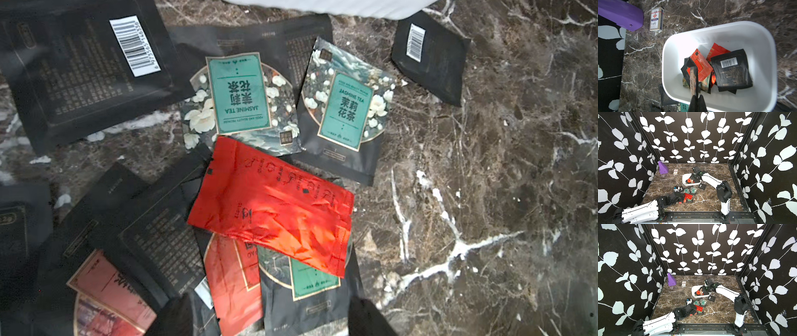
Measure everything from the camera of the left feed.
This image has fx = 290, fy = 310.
- up/down move to align with the black barcode sachet at pixel (73, 63) (tool frame): 6 cm up.
- sideways move to the black barcode sachet at pixel (73, 63): 11 cm to the left.
- the crumpled red sachet at pixel (270, 210) range from camera: 17 cm.
- the black barcode sachet at pixel (73, 63) offset from the jaw tips along pointing direction: 10 cm.
